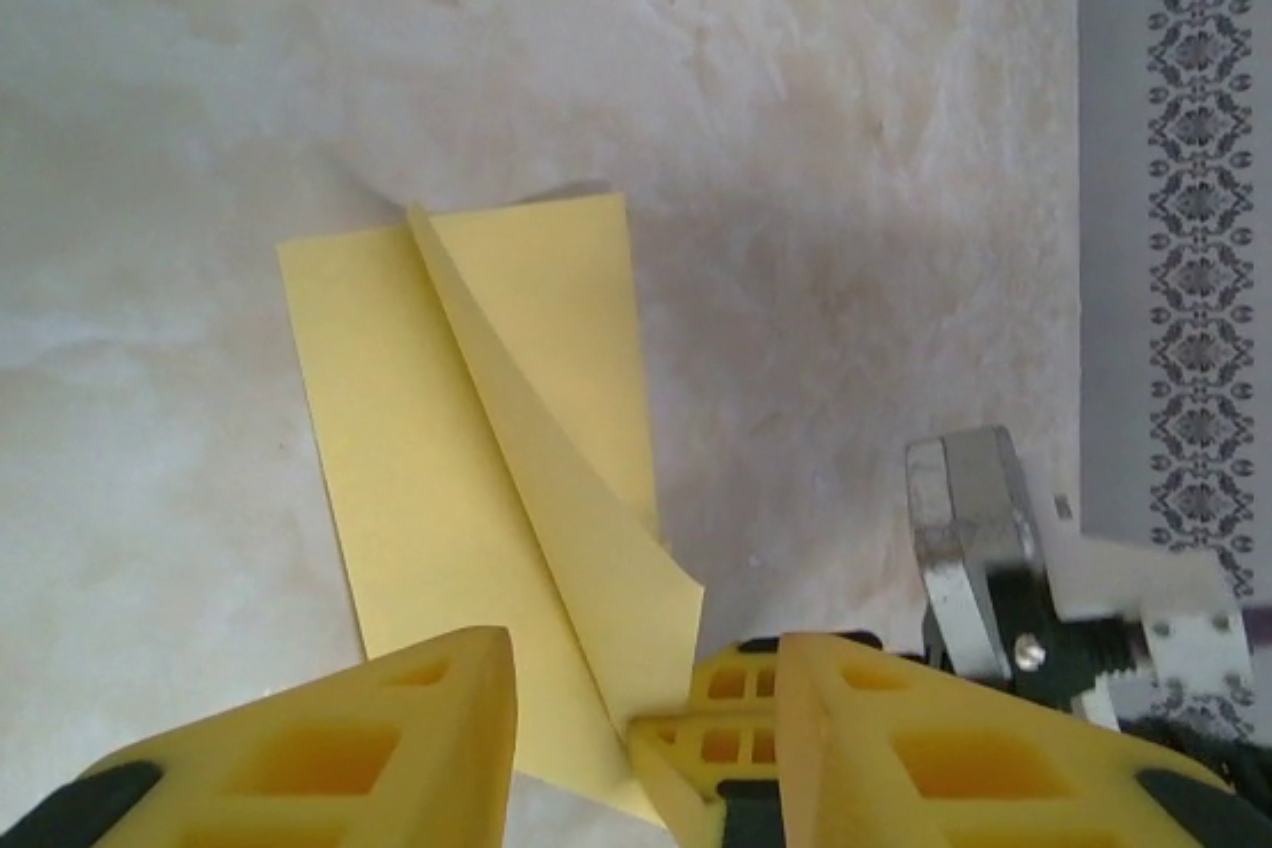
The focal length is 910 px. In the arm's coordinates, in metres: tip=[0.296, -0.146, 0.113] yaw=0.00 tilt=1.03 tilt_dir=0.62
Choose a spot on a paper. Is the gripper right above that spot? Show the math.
Paper: at (466, 340)
Where the gripper would land: (174, 567)
Gap right in the picture ≈ 0.058 m
Gap up in the picture ≈ 0.042 m
Picture right, in the arm's axes = (cos(yaw), sin(yaw)) = (cos(0.00), sin(0.00)) = (1.000, 0.000)
Picture up, in the arm's axes = (-sin(yaw), cos(yaw)) = (0.000, 1.000)
Move = gap right × picture right + gap up × picture up = 0.058 × (1.000, 0.000) + 0.042 × (0.000, 1.000) = (0.058, 0.042) m
New position = tip + move = (0.296, -0.146) + (0.058, 0.042) = (0.354, -0.104) m
Length of the move = √(0.058² + 0.042²) = 0.072 m
Lined up (within 0.02 m)? 0.072 ≥ 0.02, so no
